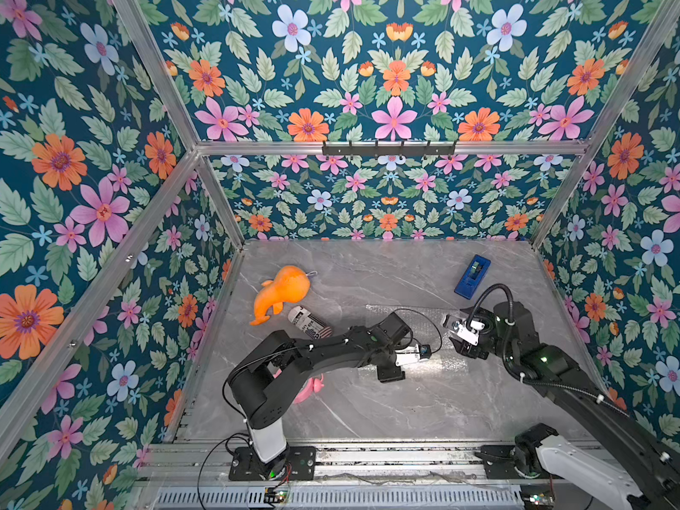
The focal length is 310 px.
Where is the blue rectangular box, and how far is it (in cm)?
(471, 281), 104.1 cm
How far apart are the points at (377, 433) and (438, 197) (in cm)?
78.4
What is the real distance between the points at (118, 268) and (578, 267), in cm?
127.3
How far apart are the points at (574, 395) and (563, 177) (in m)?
0.81
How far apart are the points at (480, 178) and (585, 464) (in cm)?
83.0
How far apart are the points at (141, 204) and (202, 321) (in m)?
0.42
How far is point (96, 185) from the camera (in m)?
0.64
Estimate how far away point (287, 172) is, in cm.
103.1
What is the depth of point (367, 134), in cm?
93.0
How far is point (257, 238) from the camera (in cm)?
126.3
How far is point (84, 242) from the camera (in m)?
0.62
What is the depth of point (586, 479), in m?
0.54
